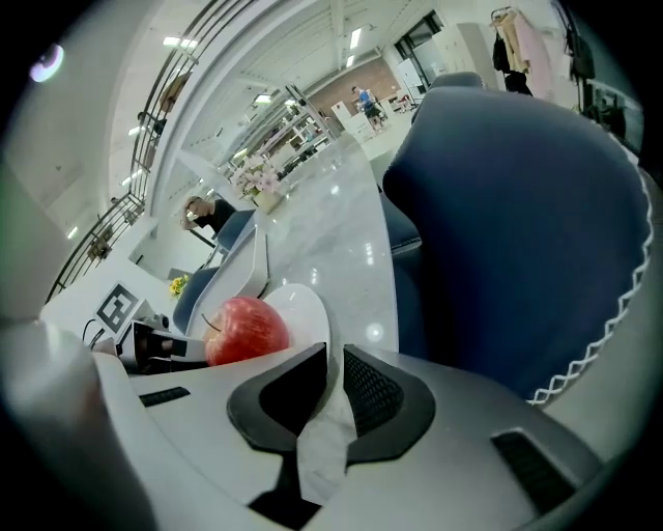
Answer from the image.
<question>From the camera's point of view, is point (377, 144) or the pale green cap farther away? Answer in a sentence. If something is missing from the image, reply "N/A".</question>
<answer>N/A</answer>
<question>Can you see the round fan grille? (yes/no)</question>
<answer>No.</answer>
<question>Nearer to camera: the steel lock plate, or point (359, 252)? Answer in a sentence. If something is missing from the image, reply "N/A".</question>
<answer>N/A</answer>
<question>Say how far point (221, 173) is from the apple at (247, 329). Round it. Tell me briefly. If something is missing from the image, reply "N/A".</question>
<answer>Approximately 11 feet.</answer>
